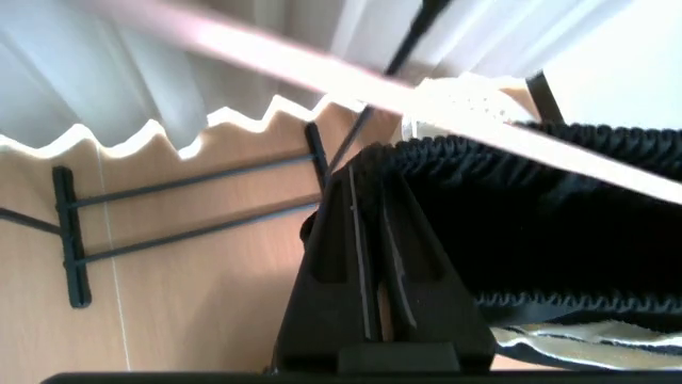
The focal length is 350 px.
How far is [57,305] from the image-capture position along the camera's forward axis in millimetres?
944

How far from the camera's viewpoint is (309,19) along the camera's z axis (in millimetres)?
864

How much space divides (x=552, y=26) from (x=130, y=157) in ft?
4.865

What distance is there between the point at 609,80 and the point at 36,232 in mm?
1967

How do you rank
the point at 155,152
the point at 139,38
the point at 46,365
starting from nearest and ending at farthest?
the point at 139,38
the point at 46,365
the point at 155,152

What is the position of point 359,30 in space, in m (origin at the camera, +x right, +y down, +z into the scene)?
(0.065, -0.470, 1.002)

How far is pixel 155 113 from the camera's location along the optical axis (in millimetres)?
1015

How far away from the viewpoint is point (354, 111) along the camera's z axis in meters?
1.363

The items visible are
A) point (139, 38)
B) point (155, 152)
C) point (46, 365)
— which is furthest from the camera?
point (155, 152)

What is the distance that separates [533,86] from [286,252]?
133.2 centimetres

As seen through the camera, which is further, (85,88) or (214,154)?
(214,154)

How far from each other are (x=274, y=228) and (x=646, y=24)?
4.596 ft

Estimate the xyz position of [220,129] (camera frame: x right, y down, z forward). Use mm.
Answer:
(-409, -224, 1219)

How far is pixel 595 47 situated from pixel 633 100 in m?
0.250

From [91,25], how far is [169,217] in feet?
1.855

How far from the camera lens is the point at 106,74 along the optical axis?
855 millimetres

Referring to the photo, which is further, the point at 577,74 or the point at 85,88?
the point at 577,74

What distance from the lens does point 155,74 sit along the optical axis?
80.7cm

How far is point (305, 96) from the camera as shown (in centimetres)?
118.5

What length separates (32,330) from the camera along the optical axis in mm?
912

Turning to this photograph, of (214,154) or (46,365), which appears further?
(214,154)

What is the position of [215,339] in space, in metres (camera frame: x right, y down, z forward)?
(-0.349, 0.421, 1.002)

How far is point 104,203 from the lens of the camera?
1.061m
